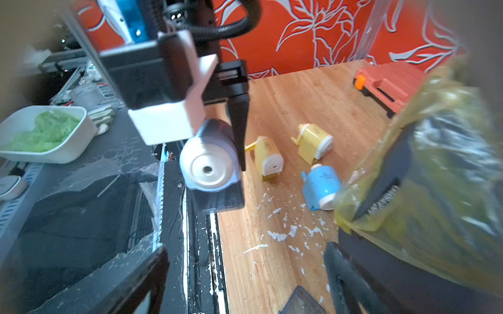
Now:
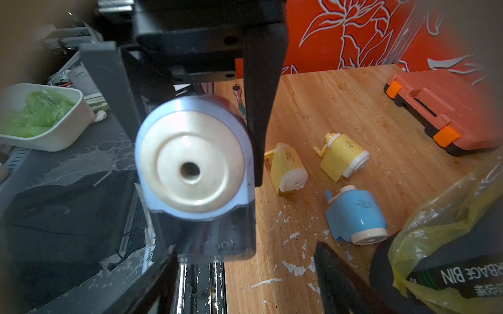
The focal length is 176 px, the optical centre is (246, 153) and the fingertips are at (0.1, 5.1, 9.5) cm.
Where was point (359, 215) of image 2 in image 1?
[322, 185]
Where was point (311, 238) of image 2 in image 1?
[290, 211]
